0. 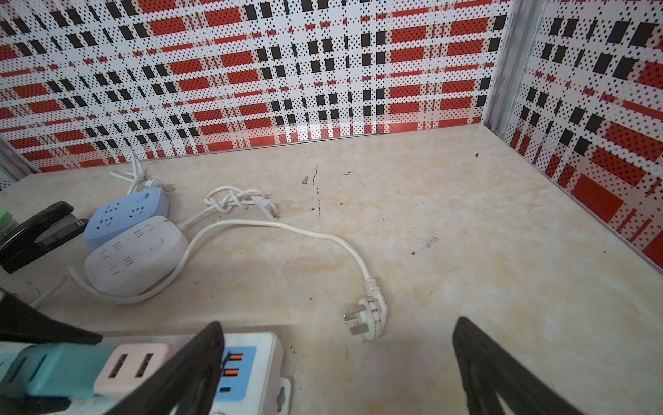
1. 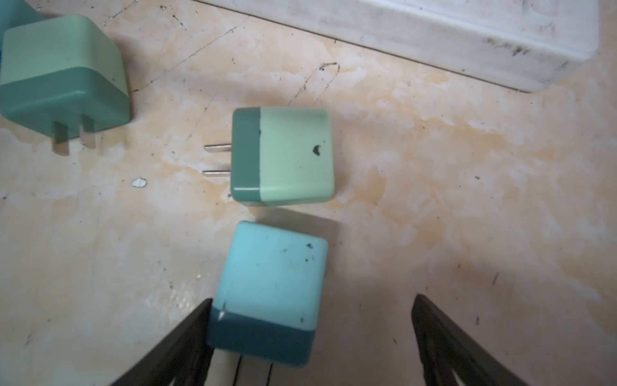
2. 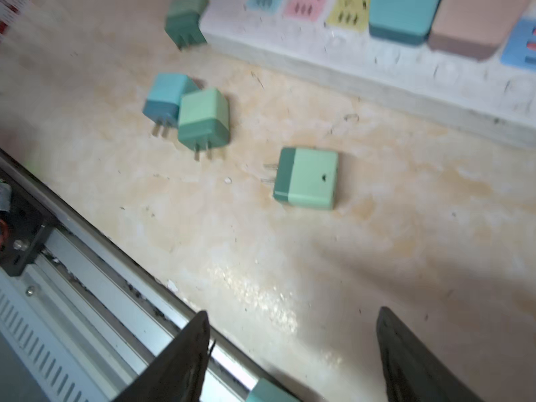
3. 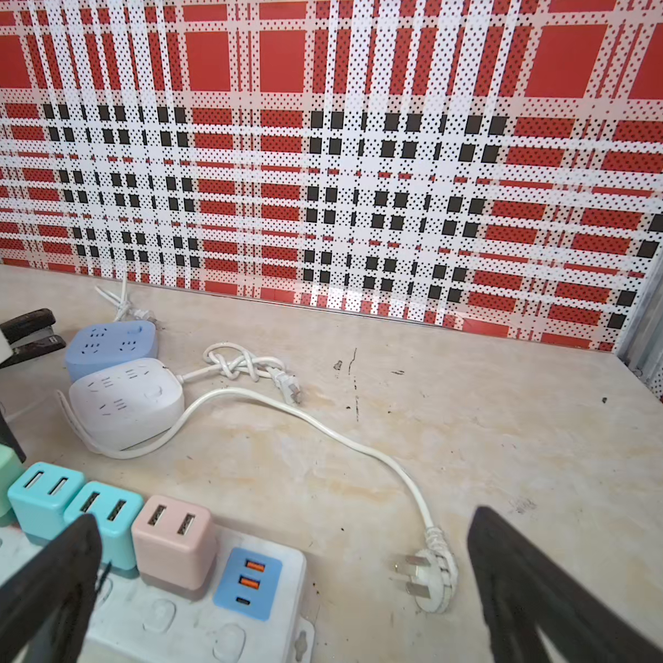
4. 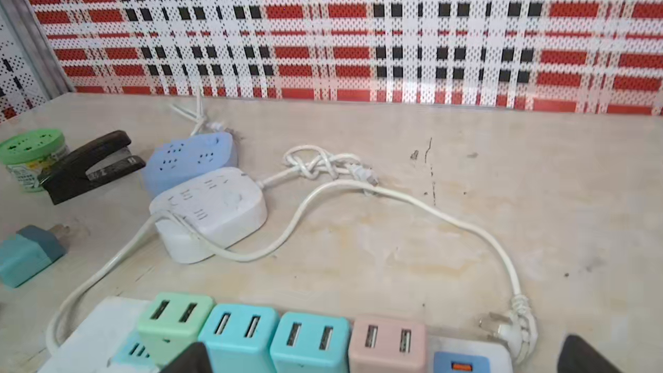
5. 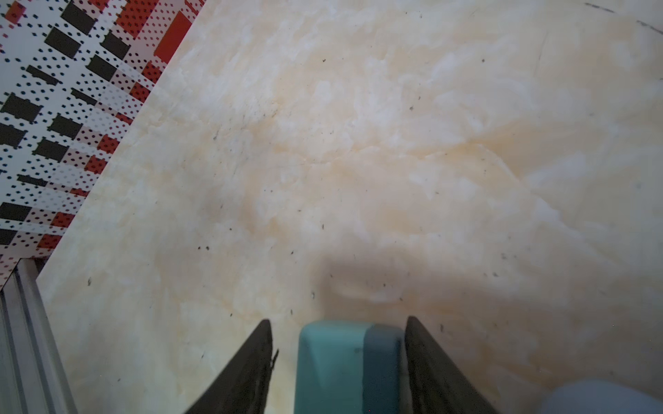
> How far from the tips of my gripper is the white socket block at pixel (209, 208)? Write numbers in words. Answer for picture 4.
thirty-one centimetres
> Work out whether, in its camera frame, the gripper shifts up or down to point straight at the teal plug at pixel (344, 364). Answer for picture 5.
down
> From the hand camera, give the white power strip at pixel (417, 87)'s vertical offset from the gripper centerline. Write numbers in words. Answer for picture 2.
eight centimetres up
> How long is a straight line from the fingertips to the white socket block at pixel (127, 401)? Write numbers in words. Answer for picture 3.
thirty-one centimetres
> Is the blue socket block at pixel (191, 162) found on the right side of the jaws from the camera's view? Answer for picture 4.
no
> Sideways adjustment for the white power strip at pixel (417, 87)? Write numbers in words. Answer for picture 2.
nine centimetres to the right
